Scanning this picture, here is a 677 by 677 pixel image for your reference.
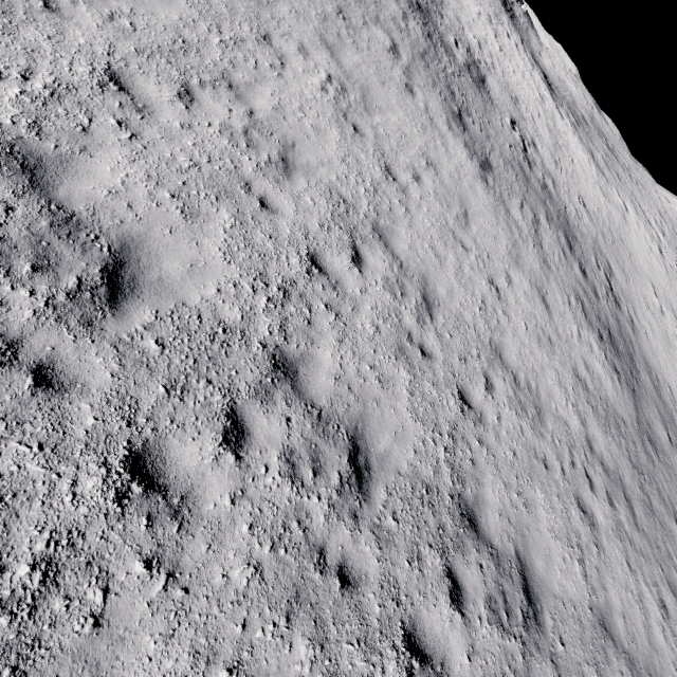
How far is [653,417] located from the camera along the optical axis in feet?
42.9

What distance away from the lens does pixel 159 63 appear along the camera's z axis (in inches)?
230

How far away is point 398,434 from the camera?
5715 millimetres

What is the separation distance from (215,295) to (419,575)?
4.99 m

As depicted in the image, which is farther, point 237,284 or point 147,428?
point 237,284

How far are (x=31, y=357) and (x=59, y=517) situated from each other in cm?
160

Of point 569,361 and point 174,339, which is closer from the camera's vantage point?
point 174,339

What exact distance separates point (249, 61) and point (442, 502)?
947 cm

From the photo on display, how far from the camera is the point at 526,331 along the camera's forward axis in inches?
380

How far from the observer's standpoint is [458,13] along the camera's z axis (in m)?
18.0

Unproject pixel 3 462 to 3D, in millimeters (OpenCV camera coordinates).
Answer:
(-3008, 1117, 3041)

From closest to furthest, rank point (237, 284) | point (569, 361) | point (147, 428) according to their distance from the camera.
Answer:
point (147, 428), point (237, 284), point (569, 361)

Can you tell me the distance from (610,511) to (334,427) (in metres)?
8.41

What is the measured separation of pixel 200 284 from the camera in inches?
189

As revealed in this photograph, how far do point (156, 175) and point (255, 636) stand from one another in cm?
603

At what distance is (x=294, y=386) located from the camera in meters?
5.00

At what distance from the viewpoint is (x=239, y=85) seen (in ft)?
22.2

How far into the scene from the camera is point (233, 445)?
13.7ft

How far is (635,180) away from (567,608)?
126 ft

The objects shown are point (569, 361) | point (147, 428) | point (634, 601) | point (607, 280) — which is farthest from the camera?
point (607, 280)

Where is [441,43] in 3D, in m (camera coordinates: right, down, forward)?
(4.36, -12.46, 14.32)

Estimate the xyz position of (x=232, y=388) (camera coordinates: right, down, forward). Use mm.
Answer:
(-1402, 663, 4465)

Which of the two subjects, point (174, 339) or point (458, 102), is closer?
point (174, 339)
